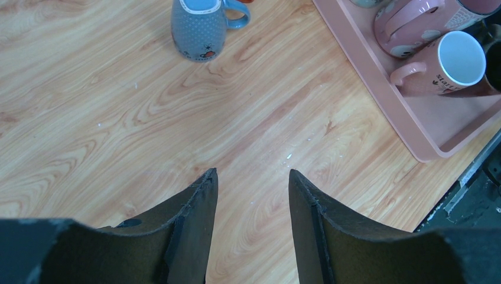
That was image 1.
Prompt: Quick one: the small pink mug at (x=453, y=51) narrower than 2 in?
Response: no

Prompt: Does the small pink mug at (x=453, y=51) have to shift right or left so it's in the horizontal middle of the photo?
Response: left

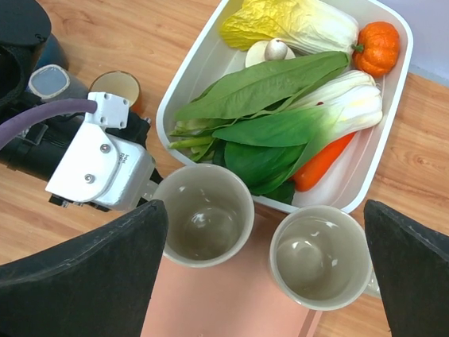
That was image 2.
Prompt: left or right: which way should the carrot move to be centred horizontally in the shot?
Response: left

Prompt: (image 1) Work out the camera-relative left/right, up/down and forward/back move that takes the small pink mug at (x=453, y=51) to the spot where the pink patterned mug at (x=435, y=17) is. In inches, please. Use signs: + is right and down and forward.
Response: -1.9, -1.1, -1.4

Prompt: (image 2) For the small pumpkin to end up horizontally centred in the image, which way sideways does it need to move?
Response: left

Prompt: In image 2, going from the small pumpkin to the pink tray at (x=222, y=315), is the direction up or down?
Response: down

